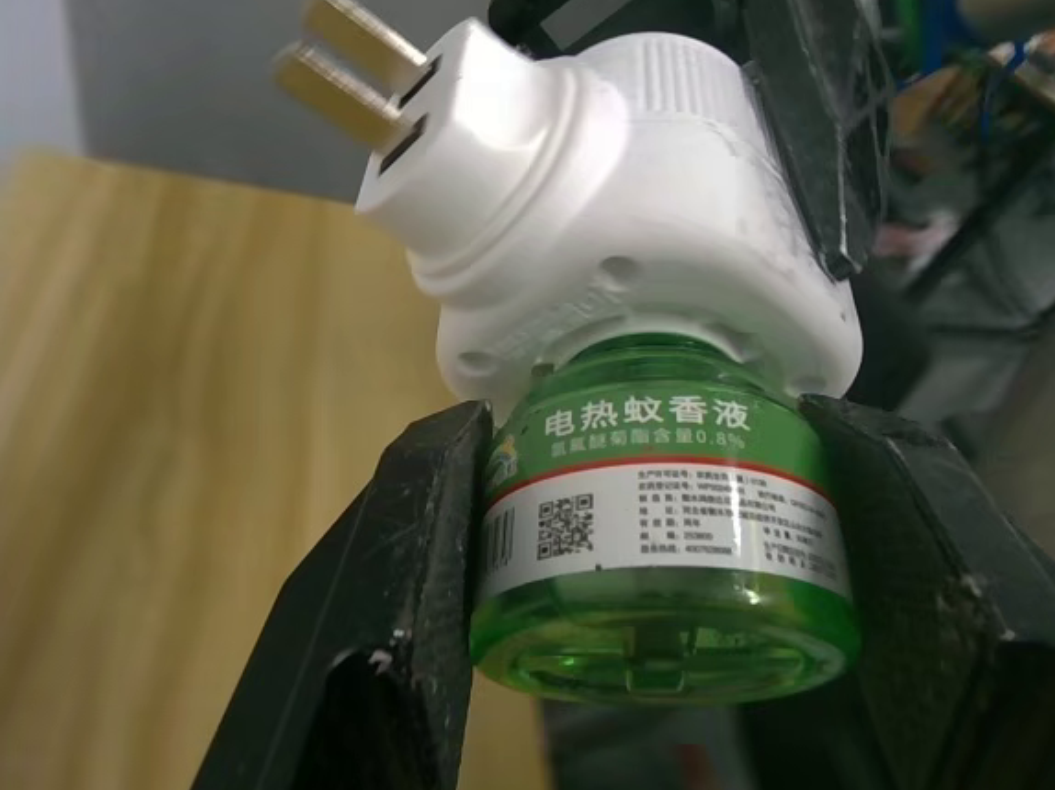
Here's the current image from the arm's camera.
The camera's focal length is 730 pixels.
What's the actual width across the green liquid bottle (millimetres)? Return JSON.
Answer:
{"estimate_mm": 37}
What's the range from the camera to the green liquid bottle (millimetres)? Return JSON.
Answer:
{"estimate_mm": 65}
